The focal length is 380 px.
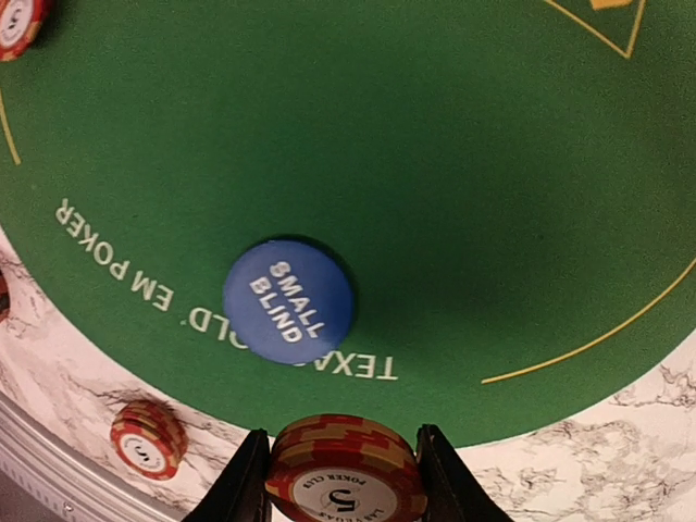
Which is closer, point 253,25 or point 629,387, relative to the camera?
point 253,25

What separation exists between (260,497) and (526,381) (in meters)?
0.12

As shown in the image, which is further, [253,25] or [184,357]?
[184,357]

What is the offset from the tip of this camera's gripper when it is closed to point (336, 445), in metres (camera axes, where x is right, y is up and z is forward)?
(-0.002, 0.010, -0.016)

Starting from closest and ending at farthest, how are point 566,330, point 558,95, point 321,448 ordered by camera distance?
point 321,448, point 558,95, point 566,330

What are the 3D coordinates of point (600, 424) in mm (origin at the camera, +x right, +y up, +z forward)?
(134, -85, 147)

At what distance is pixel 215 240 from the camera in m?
0.14

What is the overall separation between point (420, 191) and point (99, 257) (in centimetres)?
13.5

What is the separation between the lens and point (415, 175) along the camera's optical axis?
0.12m

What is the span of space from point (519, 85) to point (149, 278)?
0.16 metres

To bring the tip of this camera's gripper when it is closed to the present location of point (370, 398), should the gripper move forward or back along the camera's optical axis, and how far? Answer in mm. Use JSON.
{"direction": "forward", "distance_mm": 53}

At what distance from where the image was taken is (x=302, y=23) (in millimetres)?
112

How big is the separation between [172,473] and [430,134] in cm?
19.1

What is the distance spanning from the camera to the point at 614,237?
12.1cm

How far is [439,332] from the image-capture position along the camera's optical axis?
0.449 feet

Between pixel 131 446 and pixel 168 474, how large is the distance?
0.02 m

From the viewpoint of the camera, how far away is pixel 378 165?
0.404 feet

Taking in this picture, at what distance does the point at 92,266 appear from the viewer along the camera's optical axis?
0.14 m

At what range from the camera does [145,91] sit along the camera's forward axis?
122 mm

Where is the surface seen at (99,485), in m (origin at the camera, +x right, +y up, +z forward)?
(-0.170, -0.161, 0.194)

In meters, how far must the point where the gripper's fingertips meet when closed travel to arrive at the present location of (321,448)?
0.02

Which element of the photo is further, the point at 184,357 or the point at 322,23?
the point at 184,357

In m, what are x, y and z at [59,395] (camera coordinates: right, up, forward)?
(-0.168, -0.082, 0.171)

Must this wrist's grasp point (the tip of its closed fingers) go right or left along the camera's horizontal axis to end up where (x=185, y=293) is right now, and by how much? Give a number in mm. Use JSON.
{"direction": "left", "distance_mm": 63}

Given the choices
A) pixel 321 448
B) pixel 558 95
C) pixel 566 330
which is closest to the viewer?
pixel 321 448

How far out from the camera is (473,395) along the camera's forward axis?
143 mm

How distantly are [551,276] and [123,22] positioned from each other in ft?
0.65
